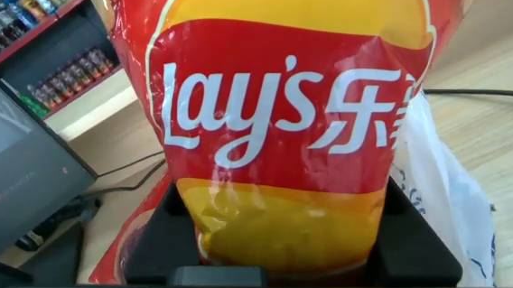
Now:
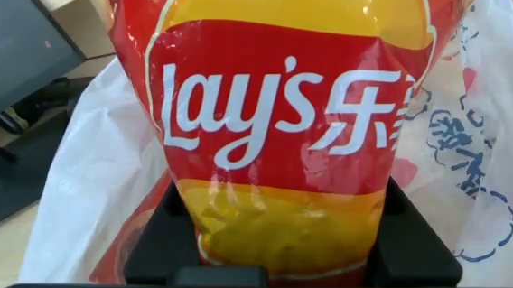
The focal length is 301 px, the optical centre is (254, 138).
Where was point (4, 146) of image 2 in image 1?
[19, 267]
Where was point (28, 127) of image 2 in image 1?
[42, 243]
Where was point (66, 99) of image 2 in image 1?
[80, 211]
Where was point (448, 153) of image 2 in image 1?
hidden
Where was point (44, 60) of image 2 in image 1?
[61, 185]
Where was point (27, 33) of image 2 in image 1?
[47, 164]
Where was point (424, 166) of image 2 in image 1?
hidden
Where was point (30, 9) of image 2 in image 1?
[50, 144]
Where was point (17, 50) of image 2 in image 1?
[38, 179]
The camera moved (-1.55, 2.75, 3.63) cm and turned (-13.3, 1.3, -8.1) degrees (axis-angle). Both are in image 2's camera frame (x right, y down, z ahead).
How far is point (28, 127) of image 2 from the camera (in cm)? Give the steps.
Match in image 1: (42, 243)
Lens distortion: small
Corrected for the turn = (42, 243) rotated by (13.3, -1.3, 8.1) degrees = (33, 141)
Parallax in y = 141 - 127 = 14 px
Pixels from centre = 141 - 138 = 3 px
Depth = (focal length · move down - pixels from centre · move ahead) / parallax = (301 · 2.75 - 3 · 3.63) / 14 = (827.75 - 10.89) / 14 = 816.86 / 14 = 58.3 cm
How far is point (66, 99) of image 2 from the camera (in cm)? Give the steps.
Match in image 1: (80, 211)
Lens distortion: small
Corrected for the turn = (80, 211) rotated by (13.3, -1.3, 8.1) degrees = (71, 115)
Parallax in y = 115 - 99 = 16 px
Pixels from centre = 115 - 138 = -23 px
Depth = (focal length · move down - pixels from centre · move ahead) / parallax = (301 · 2.75 - (-23) · 3.63) / 16 = (827.75 - (-83.49)) / 16 = 911.24 / 16 = 57.0 cm
